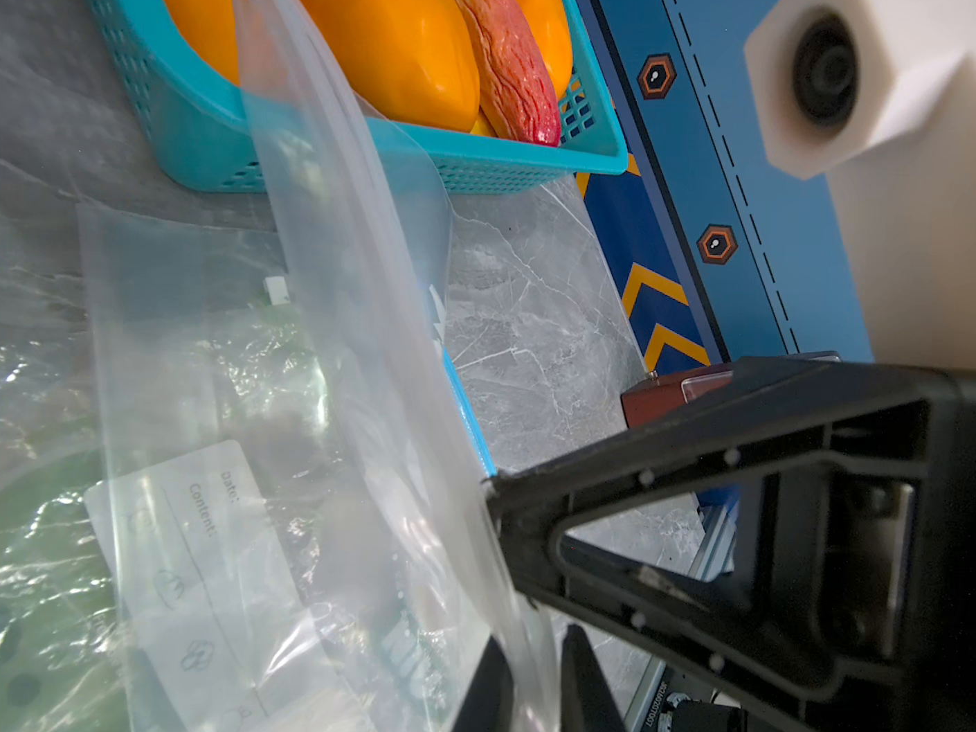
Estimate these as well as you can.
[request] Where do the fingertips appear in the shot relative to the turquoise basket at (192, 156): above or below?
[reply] below
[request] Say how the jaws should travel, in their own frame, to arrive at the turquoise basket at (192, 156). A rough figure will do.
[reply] left by 146mm, up by 80mm, forward by 154mm
